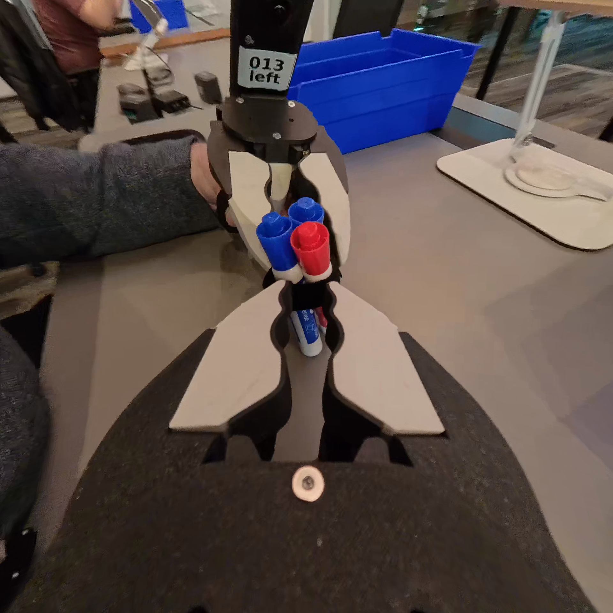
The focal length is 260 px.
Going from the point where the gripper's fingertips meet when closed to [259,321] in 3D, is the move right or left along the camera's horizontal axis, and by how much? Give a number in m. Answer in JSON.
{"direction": "left", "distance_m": 0.019}

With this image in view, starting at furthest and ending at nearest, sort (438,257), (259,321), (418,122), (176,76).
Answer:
(176,76)
(418,122)
(438,257)
(259,321)

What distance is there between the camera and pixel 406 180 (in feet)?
1.173

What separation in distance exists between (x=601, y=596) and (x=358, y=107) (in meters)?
0.490

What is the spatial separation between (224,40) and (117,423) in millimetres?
1968

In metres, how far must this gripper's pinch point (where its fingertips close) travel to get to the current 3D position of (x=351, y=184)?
0.279

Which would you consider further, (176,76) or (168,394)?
(176,76)

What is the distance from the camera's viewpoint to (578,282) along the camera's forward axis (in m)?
0.237

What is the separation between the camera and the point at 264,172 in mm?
177

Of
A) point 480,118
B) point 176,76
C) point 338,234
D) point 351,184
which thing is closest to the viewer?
point 338,234

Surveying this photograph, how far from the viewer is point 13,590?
138 millimetres

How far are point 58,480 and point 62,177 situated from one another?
256 millimetres

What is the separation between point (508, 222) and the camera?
292mm

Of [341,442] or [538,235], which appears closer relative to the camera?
[341,442]

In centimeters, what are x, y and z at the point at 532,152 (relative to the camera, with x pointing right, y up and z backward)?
(32.6, 22.3, -37.1)

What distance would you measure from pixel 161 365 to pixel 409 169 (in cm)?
40.2

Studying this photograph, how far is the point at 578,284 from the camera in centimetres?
23.5

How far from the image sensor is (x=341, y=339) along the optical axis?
0.089m

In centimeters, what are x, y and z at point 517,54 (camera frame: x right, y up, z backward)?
(262.4, 314.1, -320.1)

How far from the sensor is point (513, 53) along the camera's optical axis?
3.219 meters

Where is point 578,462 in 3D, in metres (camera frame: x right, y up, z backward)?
(0.167, -0.096, -0.157)

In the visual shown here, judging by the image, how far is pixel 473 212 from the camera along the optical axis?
0.307 metres

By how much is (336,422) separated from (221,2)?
509.8cm

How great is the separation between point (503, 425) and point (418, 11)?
611.0cm

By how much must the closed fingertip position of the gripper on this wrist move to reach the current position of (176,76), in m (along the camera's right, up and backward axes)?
(-0.494, 0.860, -0.831)

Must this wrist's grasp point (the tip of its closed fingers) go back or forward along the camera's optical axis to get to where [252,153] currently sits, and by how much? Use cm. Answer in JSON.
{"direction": "forward", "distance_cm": 4.7}

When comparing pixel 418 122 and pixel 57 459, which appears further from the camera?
pixel 418 122
